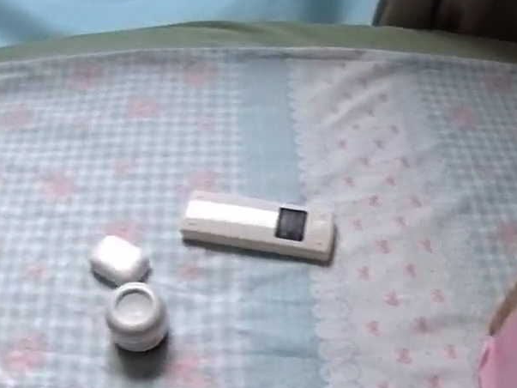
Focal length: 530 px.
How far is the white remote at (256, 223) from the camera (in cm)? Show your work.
Actual size: about 15.7 cm
Endpoints: (184, 212), (335, 237)
Apparent size = sqrt((335 - 184)^2 + (237 - 212)^2) = 153 px
Depth = focal length * actual size / apparent size = 530 * 15.7 / 153 = 54.4 cm
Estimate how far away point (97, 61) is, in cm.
69.8
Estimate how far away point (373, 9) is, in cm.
94.5
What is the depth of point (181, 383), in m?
0.464
